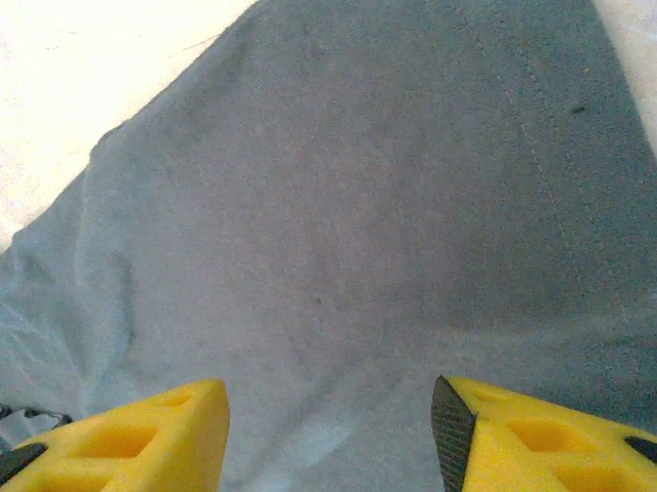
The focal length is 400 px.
**In three-dimensional space, how far apart are the spot at pixel (x=98, y=379) and the spot at pixel (x=347, y=274) (inches)? No need to be exact. Spell it out.**
nine inches

**In three-dimensional space, how far apart are the spot at pixel (x=128, y=159) and the spot at pixel (x=204, y=153) (inches)? No need to be exact. Spell it out.**
two inches

**In three-dimensional space, how far apart are the spot at pixel (x=104, y=182) and the spot at pixel (x=274, y=39) (inches)? No need to be exact. Spell it out.**
five inches

**What depth does the camera see the spot at pixel (x=274, y=39) at (inches)? No need to be exact. Spell it out.**
five inches

**Can you tell if the spot at pixel (x=104, y=182) is more than 3 inches away from the camera? Yes or no?**
yes

**the spot at pixel (x=347, y=274) or the spot at pixel (x=487, y=226) nearer to camera**
the spot at pixel (x=487, y=226)

**camera to the spot at pixel (x=204, y=153) distance pls
(in inches) No need to be exact. Spell it out.**
six inches

**Depth to the spot at pixel (x=128, y=159), please. (in inches) No need to be exact. Spell it out.**
seven inches

